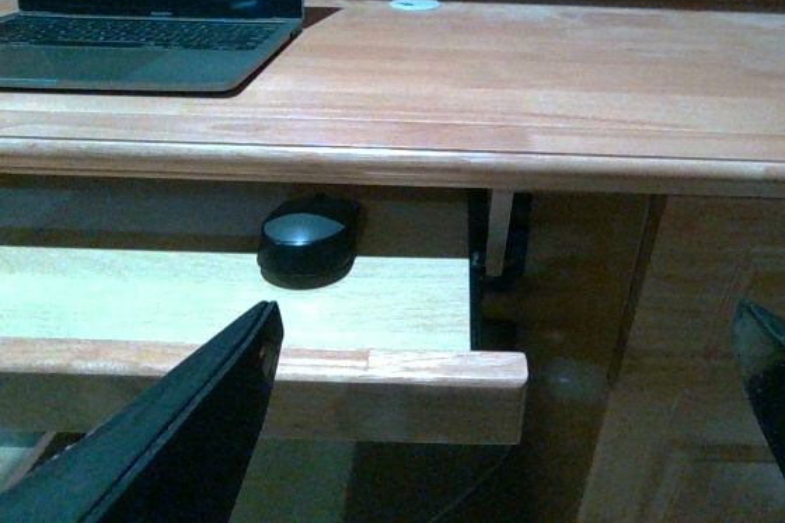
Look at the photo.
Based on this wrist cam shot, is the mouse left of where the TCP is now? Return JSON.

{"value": true}

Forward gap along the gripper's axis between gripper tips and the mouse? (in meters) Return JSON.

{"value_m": 0.203}

